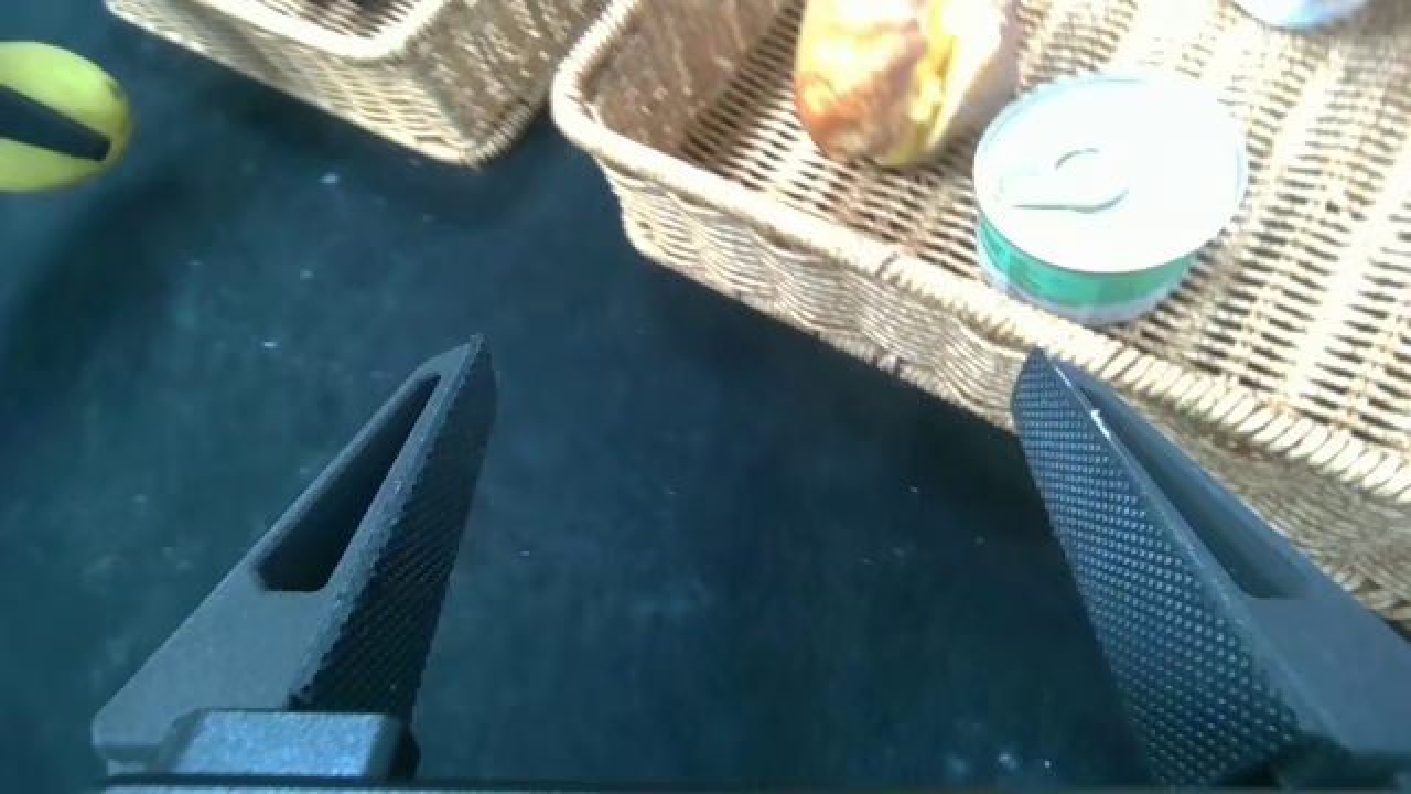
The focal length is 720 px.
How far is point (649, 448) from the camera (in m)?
0.25
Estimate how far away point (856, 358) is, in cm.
24.3
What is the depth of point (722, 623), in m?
0.22
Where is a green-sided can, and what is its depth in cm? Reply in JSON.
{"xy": [1110, 157], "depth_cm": 19.7}
